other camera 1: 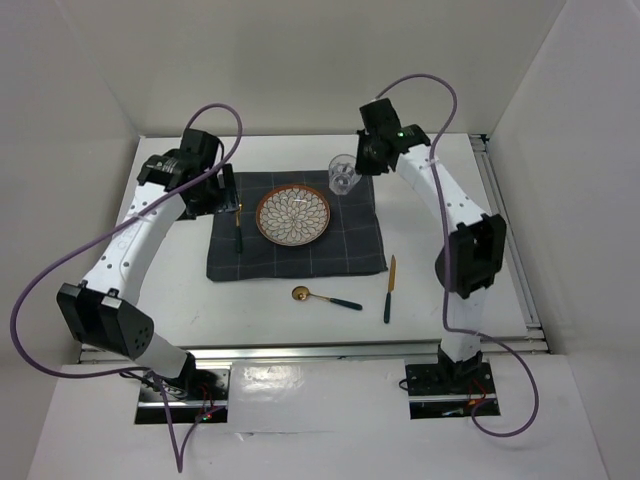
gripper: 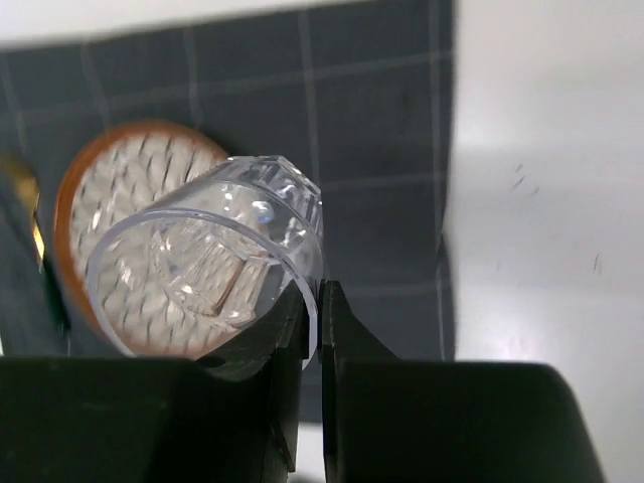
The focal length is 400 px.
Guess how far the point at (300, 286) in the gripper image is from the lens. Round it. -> 13 cm
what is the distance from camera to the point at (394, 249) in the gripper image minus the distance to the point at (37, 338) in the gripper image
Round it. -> -10 cm
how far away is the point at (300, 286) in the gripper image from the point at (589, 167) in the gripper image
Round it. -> 26 cm
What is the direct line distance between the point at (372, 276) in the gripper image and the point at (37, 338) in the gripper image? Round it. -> 37 cm
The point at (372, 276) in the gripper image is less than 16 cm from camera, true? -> no
